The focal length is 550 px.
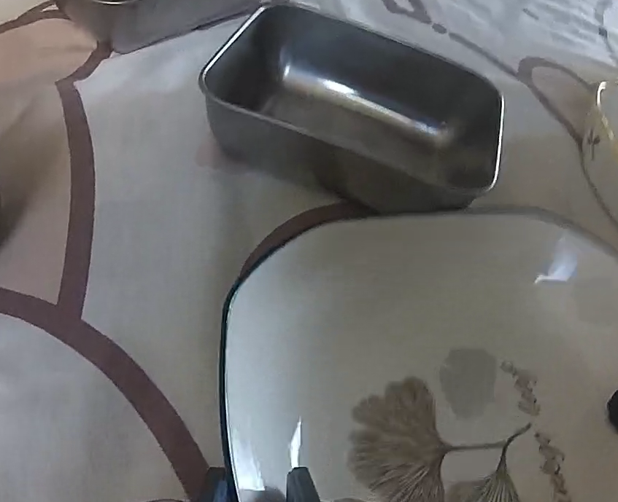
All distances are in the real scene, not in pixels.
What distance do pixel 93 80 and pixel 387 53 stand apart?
0.165m

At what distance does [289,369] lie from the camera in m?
0.186

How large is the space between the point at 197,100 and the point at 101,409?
176mm

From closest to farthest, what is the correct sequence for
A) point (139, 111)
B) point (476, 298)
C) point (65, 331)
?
point (65, 331) → point (476, 298) → point (139, 111)

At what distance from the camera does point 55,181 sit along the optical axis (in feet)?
0.793

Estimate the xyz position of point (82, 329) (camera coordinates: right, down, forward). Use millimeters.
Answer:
(-90, 29, 202)

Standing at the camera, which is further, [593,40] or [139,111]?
[593,40]

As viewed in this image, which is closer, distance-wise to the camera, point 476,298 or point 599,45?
point 476,298

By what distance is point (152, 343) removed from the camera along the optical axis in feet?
0.673

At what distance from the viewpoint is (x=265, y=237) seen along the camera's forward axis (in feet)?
0.803

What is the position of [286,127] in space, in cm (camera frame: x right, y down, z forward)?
(-0.9, -5.4, 23.1)

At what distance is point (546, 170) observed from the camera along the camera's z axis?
1.053ft

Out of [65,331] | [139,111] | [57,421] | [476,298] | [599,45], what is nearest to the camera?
[57,421]

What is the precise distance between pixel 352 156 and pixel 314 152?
17 millimetres

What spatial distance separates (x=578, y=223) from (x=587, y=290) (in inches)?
3.37

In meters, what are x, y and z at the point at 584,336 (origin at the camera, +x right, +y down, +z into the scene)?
(0.128, 0.034, 0.227)

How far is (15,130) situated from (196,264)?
13.2 cm

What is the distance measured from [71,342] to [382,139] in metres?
0.194

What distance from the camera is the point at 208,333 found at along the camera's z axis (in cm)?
21.3

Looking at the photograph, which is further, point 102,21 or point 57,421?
point 102,21

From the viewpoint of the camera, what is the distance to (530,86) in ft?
1.237

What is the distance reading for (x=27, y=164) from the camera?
245 millimetres

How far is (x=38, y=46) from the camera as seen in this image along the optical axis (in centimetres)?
30.0
